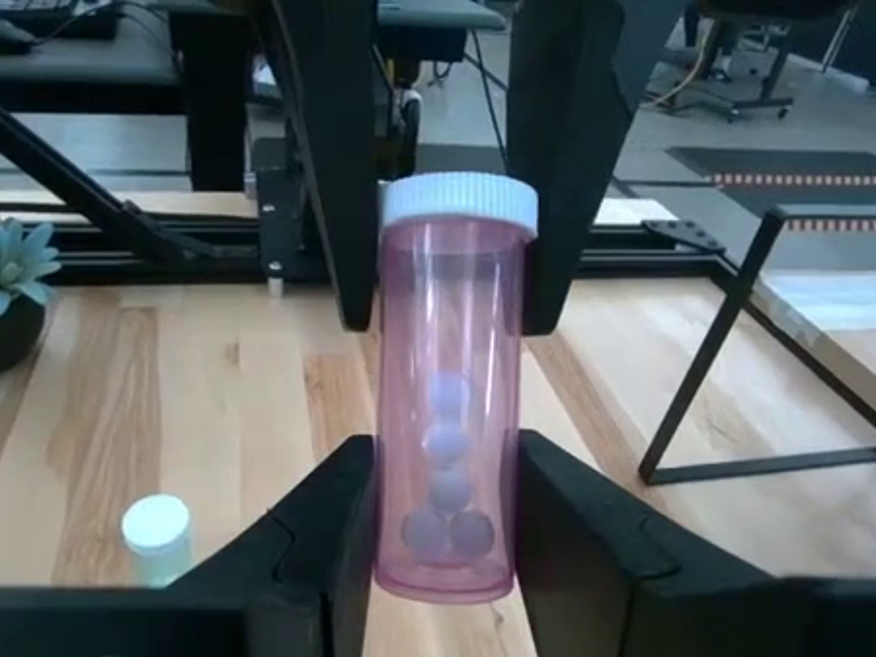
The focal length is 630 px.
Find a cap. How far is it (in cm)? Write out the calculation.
Position in the image: (157, 517)
Edges: (121, 525), (188, 525)
Size in the image = 188 - 121 = 67 px
Physical size ≈ 2.7 cm
Depth = focal length × physical size / size in the image = 630 × 2.7 / 67 = 25.4 cm
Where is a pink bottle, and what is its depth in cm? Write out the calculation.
Position in the image: (459, 215)
Edges: (434, 602), (462, 174)
Size in the image = √((462 - 434)² + (602 - 174)²) = 429 px
Physical size ≈ 6.3 cm
Depth = focal length × physical size / size in the image = 630 × 6.3 / 429 = 9.3 cm
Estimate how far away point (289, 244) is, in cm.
53.2
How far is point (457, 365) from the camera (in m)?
0.093
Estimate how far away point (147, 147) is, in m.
2.691
